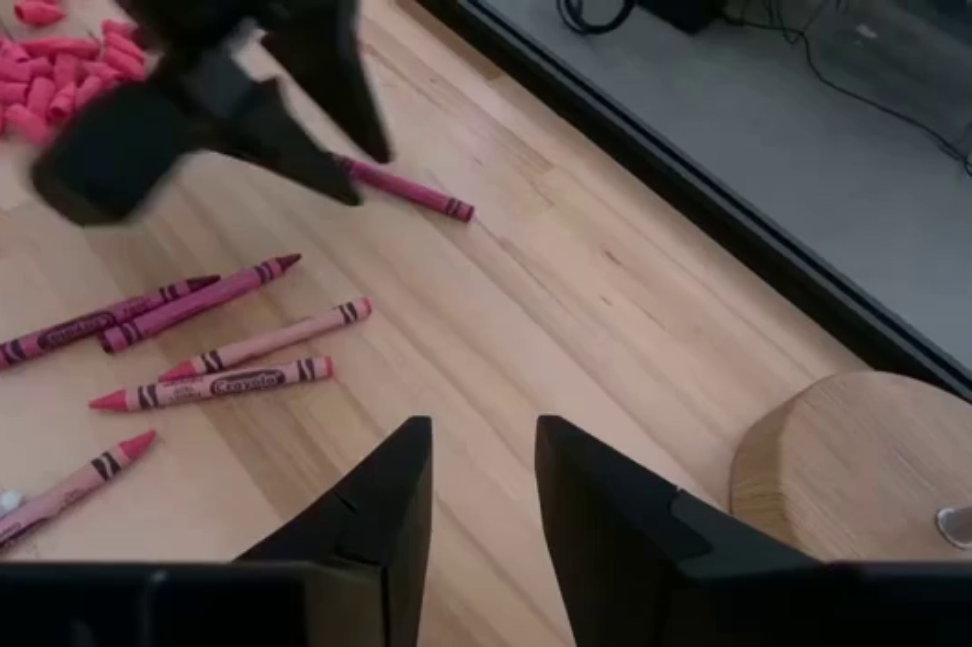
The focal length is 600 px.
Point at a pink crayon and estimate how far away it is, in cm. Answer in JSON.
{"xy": [239, 283], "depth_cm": 25.9}
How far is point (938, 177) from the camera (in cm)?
187.4
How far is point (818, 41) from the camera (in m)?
2.227
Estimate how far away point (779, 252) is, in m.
0.317
